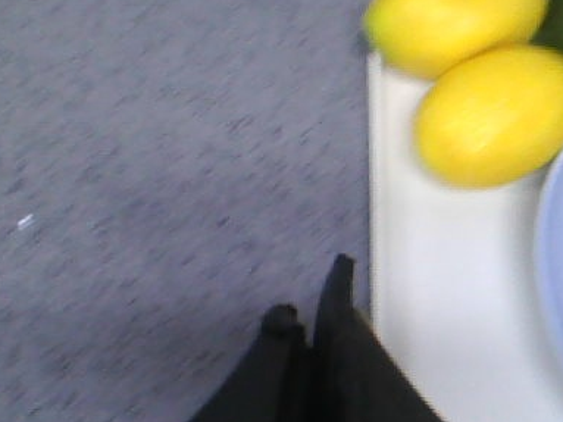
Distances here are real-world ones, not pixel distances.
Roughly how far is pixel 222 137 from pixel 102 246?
75 mm

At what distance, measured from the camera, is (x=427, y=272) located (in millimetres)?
324

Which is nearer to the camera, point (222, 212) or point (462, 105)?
point (462, 105)

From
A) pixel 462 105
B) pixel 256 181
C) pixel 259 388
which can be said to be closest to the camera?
pixel 259 388

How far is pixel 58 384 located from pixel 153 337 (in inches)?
1.67

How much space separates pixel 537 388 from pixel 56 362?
0.671ft

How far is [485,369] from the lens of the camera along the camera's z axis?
309 mm

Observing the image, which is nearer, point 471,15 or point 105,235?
point 471,15

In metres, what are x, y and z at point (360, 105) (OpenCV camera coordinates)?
(0.039, -0.052, 0.354)

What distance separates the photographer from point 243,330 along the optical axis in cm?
31.7

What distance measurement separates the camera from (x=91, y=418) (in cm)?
30.5

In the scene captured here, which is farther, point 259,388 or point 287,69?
point 287,69

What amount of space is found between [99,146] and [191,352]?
0.354 ft

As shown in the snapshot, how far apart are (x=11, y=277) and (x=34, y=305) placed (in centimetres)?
1.7

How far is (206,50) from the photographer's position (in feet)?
1.194

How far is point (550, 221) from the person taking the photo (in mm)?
307

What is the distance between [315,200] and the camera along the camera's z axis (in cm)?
33.7

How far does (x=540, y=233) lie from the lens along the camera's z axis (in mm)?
297

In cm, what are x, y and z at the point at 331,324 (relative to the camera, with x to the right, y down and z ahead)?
(0.8, 1.8, 11.6)

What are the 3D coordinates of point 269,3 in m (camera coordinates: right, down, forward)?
(-0.006, -0.108, 0.373)

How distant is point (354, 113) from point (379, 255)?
76 mm

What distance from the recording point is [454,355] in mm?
312

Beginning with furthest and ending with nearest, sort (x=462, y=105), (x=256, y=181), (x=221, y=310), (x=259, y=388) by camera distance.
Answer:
(x=256, y=181) → (x=221, y=310) → (x=462, y=105) → (x=259, y=388)
